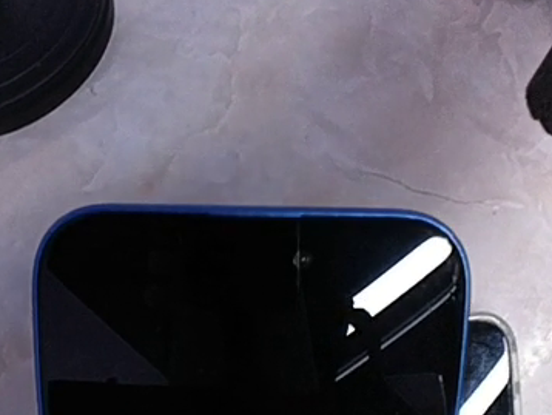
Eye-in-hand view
Prompt: What's the depth of the blue-rimmed phone at 252,381 in this frame? [centimeters] Digits only.
Response: 8.2

Prompt: What's the depth of the tabletop at 236,104 in this frame? [centimeters] Digits only.
Response: 21.5

Prompt: What's the depth of the surface at 221,138 in this frame? [centimeters] Digits only.
Response: 20.9

Prompt: What's the depth of the surface at 506,242 in this frame? [centimeters] Digits only.
Response: 20.6

Prompt: What's the depth of the surface at 517,51 in this frame? [centimeters] Digits only.
Response: 24.1

Prompt: What's the depth of the surface at 393,303 in this frame? [centimeters] Digits only.
Response: 8.3

Prompt: Please verify whether the lens is less than 10 cm from the surface at 540,377.
Response: No

